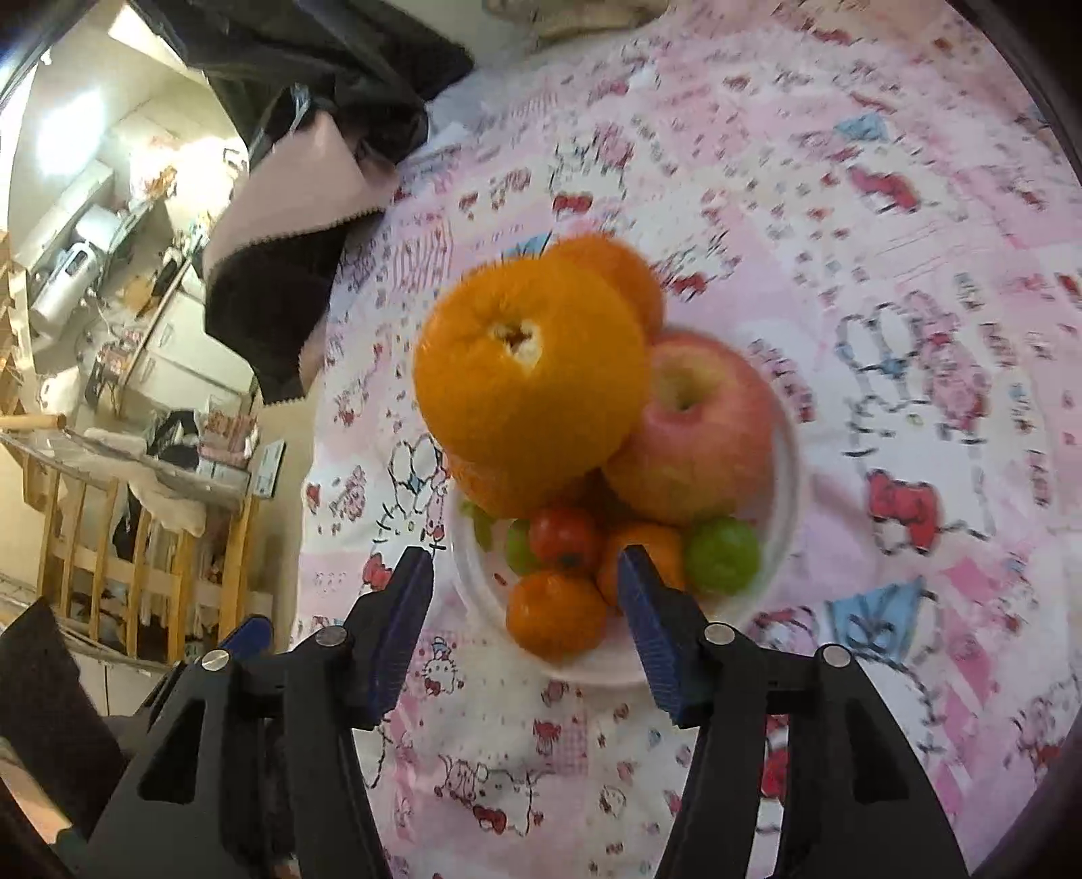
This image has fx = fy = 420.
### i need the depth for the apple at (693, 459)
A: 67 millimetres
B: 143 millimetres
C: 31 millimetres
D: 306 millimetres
B

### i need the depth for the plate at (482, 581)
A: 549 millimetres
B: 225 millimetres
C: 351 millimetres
B

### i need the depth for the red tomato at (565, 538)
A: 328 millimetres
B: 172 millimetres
B

